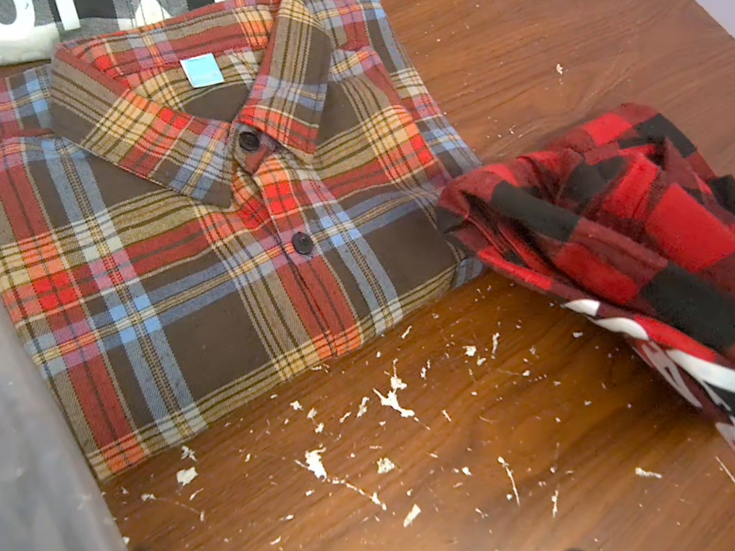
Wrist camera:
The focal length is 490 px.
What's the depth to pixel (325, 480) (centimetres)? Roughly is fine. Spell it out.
twenty-six centimetres

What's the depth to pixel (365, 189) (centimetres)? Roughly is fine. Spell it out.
thirty centimetres

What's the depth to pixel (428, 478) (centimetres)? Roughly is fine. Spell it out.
twenty-seven centimetres

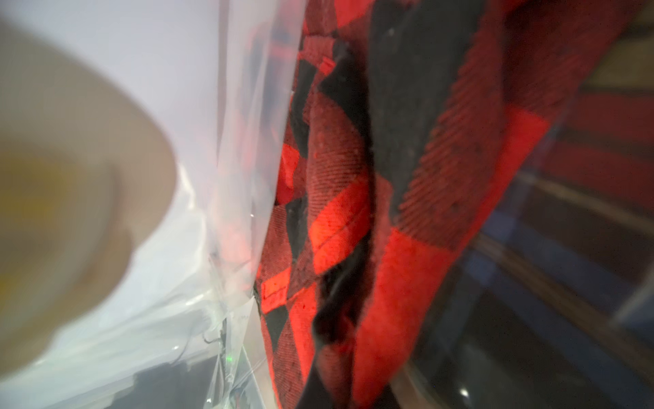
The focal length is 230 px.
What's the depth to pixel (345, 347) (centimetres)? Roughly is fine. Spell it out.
seven centimetres

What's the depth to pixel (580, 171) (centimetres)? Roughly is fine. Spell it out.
five centimetres

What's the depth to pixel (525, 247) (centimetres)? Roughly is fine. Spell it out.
six centimetres

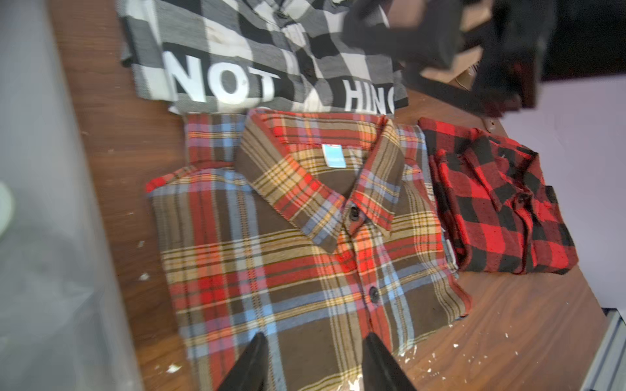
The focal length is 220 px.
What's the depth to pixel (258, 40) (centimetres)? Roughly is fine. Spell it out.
twenty-two centimetres

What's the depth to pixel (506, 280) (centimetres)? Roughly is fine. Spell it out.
thirty-three centimetres

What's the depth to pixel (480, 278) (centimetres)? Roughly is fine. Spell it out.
thirty-one centimetres

